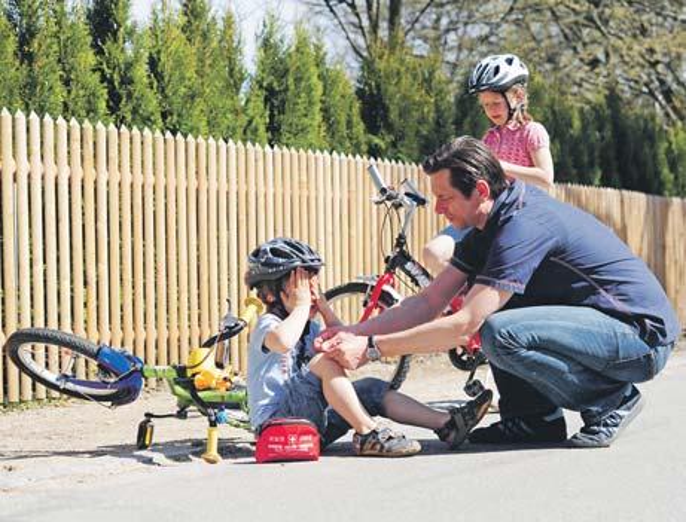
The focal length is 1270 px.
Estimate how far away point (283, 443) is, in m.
5.773
